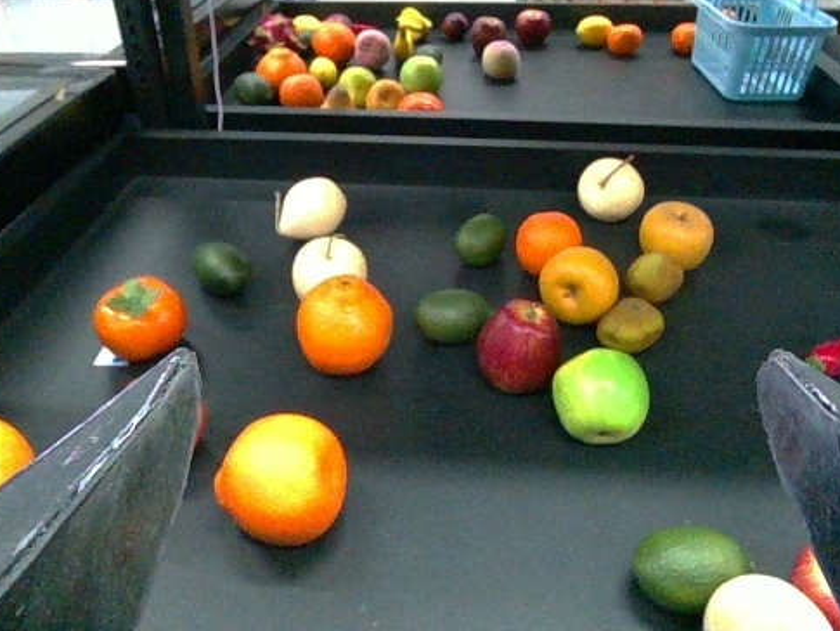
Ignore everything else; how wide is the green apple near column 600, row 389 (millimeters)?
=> Looks like 82 mm.
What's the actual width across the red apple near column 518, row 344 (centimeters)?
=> About 8.1 cm, judging by the image.
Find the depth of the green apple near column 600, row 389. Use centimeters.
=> Roughly 59.1 cm.
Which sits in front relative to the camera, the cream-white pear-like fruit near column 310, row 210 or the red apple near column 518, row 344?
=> The red apple is nearer.
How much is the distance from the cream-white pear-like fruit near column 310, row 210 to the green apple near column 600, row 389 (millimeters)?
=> Best guess: 445 mm.
